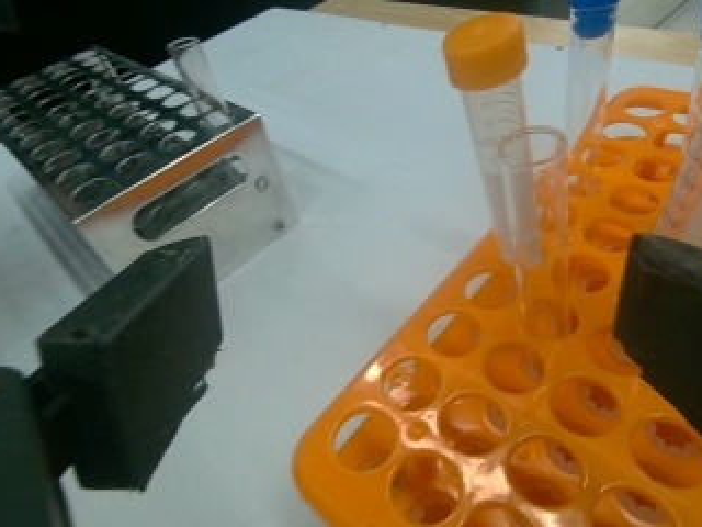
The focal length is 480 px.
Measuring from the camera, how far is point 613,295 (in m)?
0.151

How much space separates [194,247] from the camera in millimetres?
91

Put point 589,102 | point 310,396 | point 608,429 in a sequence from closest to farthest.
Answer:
point 608,429
point 589,102
point 310,396

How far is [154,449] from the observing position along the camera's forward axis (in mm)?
75

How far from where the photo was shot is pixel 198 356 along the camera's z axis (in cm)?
8.8

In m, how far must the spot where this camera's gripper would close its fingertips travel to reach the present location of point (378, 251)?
0.153

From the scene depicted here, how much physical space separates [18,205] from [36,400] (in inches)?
15.77

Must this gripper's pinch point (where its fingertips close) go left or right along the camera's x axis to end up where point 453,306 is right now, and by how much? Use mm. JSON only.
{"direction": "right", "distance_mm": 19}

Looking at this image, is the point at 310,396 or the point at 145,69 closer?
the point at 310,396

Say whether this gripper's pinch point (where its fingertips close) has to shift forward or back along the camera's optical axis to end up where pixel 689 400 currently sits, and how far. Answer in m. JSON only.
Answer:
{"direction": "back", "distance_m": 0.036}

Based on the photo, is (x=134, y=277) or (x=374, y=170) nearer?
(x=134, y=277)

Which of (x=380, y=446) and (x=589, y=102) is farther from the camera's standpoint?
(x=589, y=102)

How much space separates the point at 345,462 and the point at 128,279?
8.6 centimetres

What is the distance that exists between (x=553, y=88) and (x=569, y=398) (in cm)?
27.9

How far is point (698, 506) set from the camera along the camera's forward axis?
0.107 meters

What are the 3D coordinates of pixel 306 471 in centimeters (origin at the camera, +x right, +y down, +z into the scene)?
(-1.3, 5.9, 13.7)

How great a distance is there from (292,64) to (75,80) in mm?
199

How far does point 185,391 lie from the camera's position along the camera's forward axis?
84 mm

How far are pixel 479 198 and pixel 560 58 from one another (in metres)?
0.183

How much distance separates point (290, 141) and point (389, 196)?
0.375 feet

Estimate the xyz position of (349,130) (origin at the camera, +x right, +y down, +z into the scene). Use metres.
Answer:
(0.000, -0.100, 0.362)

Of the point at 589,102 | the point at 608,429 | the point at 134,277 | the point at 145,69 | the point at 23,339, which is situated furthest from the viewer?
the point at 145,69

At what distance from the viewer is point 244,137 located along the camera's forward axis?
24.9cm

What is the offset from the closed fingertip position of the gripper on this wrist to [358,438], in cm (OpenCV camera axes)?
(-1.4, 4.5, 3.1)

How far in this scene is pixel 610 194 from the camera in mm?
183

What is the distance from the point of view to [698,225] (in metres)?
0.114

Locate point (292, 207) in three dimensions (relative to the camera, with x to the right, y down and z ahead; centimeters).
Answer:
(-3.4, -3.3, 28.8)
